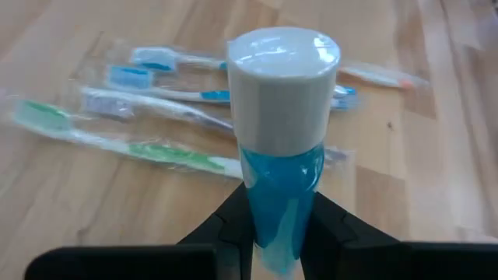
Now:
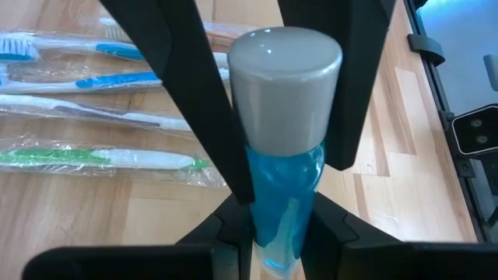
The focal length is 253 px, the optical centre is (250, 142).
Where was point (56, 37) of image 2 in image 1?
[190, 54]
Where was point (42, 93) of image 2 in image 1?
[174, 99]
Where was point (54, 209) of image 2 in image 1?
[172, 204]
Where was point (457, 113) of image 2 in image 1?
out of view
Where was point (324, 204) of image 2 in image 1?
on the gripper
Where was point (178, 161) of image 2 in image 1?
hidden
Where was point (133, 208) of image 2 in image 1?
hidden
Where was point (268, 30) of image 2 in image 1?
moved
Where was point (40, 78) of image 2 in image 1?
[174, 87]
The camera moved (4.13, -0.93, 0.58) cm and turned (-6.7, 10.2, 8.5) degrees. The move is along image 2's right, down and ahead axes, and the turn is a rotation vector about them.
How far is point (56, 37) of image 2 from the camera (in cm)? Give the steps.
In image 1: (190, 54)
Lens distortion: small
With the camera's turn undone = (190, 54) rotated by (6.7, -10.2, -8.5) degrees = (119, 27)
Parallax in x = 119 − 56 = 63 px
Pixels from centre = 119 − 250 = -131 px
Depth = (focal length × move right − pixels from centre × move ahead) / parallax = (253 × 4.13 − (-131) × 0.58) / 63 = (1044.89 − (-75.98)) / 63 = 1120.87 / 63 = 17.8 cm
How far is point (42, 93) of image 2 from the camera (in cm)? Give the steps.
In image 1: (174, 99)
Lens distortion: small
With the camera's turn undone = (174, 99) rotated by (6.7, -10.2, -8.5) degrees = (110, 80)
Parallax in x = 110 − 42 = 68 px
Pixels from centre = 110 − 250 = -140 px
Depth = (focal length × move right − pixels from centre × move ahead) / parallax = (253 × 4.13 − (-140) × 0.58) / 68 = (1044.89 − (-81.2)) / 68 = 1126.09 / 68 = 16.6 cm
